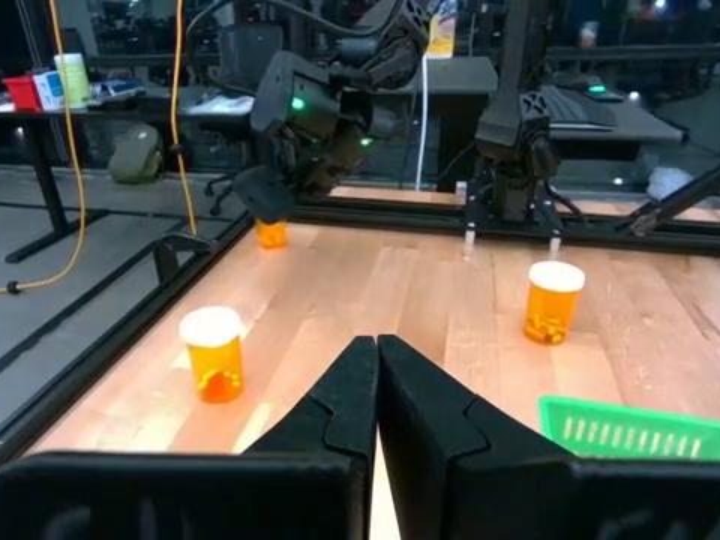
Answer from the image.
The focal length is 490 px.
gripper aperture needed for the white cap located at (209,327)? Round it.
A grasp on the white cap located at (209,327) requires a jaw opening of about 0.05 m.
Estimate depth: the white cap located at (209,327). Round it.
The estimated depth of the white cap located at (209,327) from the camera is 0.38 m.
What is the distance between the white cap located at (209,327) and the green basket located at (603,429), measured point to point? Round it.
The distance separating the white cap located at (209,327) and the green basket located at (603,429) is roughly 0.28 m.
Say the depth of the green basket located at (603,429). Round it.
The camera sees the green basket located at (603,429) at a depth of 0.30 m.
